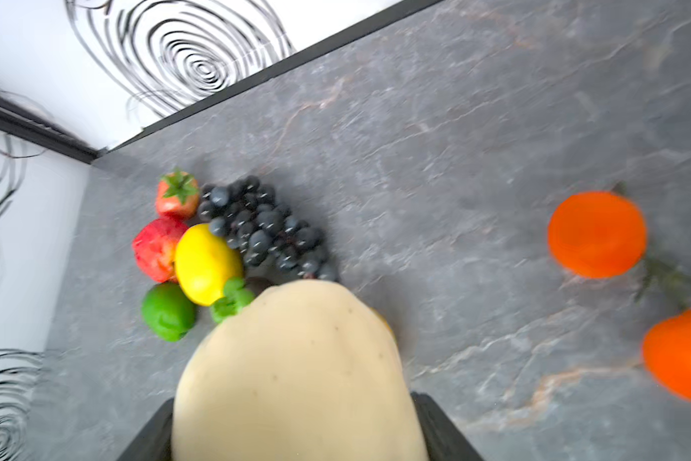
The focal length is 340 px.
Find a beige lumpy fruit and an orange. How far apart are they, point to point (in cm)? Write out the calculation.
Beige lumpy fruit: at (298, 437), depth: about 6.6 cm
Orange: at (598, 228), depth: about 16.8 cm
Offset across the image: about 15.6 cm
Depth offset = 16.8 - 6.6 = 10.2 cm
Total distance = sqrt(offset across the image^2 + depth offset^2) = sqrt(15.6^2 + 10.2^2) = 18.6 cm
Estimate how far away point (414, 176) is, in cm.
27.4
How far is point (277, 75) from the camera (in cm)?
42.2
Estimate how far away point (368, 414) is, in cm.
7.0
